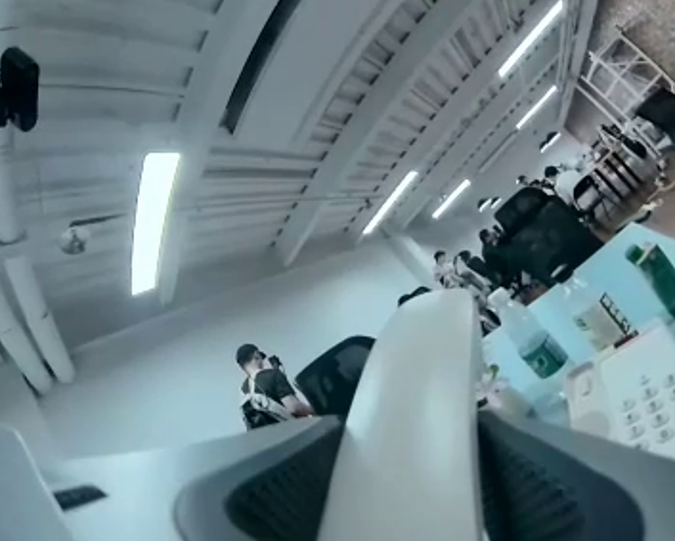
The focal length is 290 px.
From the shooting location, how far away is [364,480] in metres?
0.083

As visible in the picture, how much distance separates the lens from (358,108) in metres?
2.654

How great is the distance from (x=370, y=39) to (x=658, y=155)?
4.284m

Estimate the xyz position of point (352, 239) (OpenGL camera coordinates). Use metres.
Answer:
(0.232, 0.484, -4.582)

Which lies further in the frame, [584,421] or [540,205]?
[540,205]

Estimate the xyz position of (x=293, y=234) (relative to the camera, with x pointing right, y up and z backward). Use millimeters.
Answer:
(-543, 441, -3594)

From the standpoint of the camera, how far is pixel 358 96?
2.567 metres

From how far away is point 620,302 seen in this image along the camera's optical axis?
1.375 feet

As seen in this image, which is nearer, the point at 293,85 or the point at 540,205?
the point at 540,205

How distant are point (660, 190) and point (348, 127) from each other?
3750 millimetres

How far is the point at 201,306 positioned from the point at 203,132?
183.6cm

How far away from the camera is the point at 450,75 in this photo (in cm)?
298.3

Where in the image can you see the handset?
(406, 350)

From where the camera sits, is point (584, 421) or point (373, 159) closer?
point (584, 421)

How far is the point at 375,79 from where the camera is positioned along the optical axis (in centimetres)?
246.3

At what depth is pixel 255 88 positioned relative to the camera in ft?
5.188

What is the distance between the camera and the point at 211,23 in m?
1.366

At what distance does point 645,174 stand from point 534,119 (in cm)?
191.4
